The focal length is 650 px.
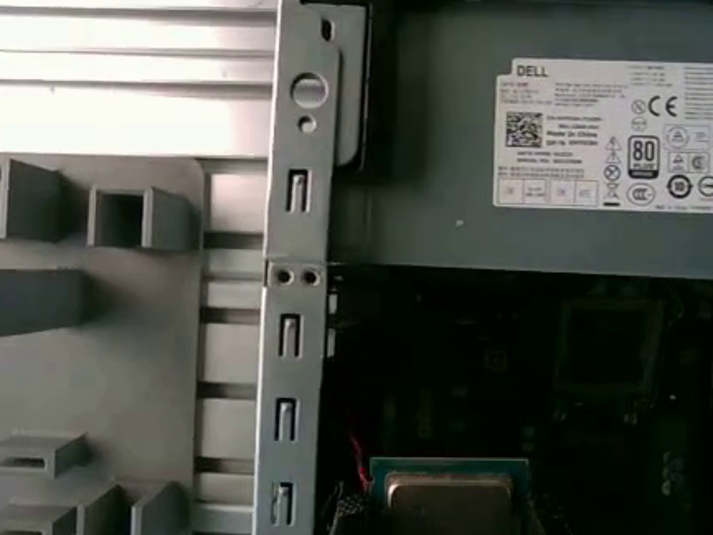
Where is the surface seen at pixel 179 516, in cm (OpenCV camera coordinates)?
(-9.1, 12.9, 34.7)

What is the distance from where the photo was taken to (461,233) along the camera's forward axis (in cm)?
18.4

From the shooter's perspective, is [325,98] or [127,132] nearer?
[325,98]

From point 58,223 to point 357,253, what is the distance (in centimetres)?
23.1

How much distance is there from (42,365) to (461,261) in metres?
0.267

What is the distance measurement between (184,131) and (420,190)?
20.9 cm

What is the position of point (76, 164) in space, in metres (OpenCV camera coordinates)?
(-0.148, -0.055, 0.359)

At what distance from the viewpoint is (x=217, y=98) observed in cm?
35.5

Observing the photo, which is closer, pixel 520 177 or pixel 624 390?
pixel 520 177

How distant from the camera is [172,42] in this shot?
1.174ft

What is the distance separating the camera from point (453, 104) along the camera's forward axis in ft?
0.605

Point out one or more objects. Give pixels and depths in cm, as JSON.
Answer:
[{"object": "perforated case wall", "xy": [297, 288], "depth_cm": 17.3}, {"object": "grey power supply", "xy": [596, 134], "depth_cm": 18.0}]

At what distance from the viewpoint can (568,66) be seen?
0.181 metres

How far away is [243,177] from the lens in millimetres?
353

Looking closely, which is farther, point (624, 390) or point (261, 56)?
point (261, 56)

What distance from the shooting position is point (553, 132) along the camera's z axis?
181mm

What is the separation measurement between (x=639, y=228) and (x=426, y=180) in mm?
62

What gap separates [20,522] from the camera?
0.334 meters
